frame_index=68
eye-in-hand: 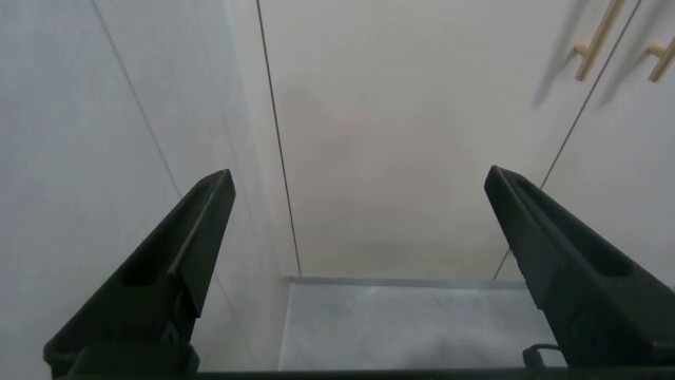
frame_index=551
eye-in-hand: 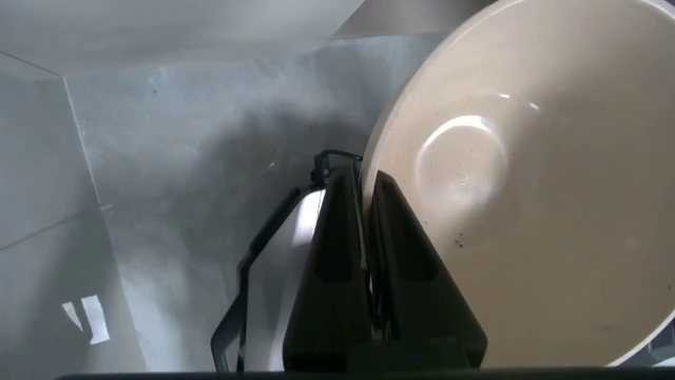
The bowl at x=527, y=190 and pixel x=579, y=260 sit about 0.038 m from each other.
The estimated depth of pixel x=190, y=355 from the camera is 0.785 m.
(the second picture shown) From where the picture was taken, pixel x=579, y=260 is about 0.154 m away.
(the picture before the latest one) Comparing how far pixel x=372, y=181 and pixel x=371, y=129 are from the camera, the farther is pixel x=372, y=181.
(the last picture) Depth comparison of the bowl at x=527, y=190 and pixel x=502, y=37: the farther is the bowl at x=527, y=190.
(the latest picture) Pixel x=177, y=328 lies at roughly 0.749 m from the camera.
